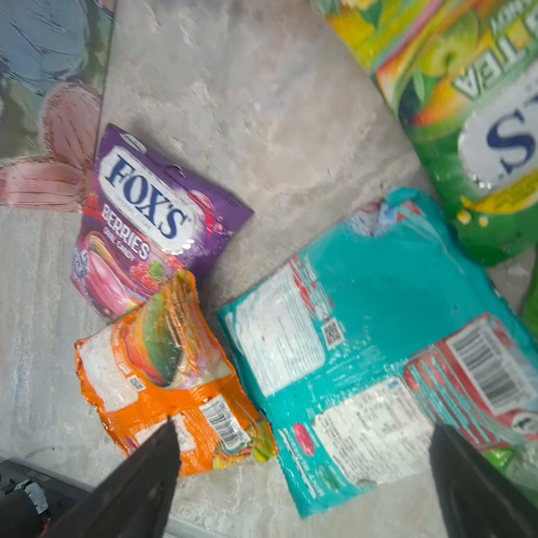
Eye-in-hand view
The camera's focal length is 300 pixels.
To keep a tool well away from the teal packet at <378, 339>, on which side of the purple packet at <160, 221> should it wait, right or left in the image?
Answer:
Left
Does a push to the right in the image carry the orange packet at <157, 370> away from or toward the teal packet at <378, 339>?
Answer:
Toward
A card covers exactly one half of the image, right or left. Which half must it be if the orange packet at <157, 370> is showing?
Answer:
Right
